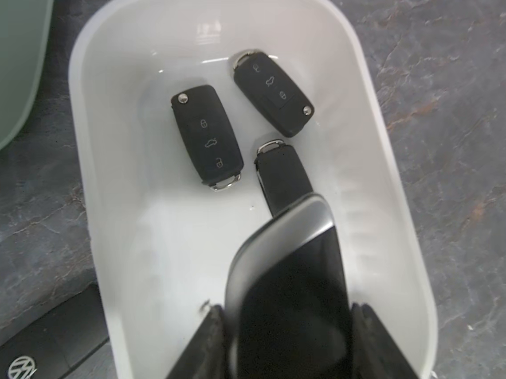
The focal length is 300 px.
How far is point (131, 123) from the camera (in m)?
0.199
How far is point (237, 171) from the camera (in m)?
0.208
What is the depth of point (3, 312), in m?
0.173
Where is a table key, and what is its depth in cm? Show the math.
Location: (43, 359)
Edge pixels: (30, 324), (68, 374)
Size in the image = √((68 - 30)² + (374 - 324)²) = 63 px
True size ≈ 3.4 cm
Depth = focal length · true size / size in the image = 300 · 3.4 / 63 = 16.2 cm
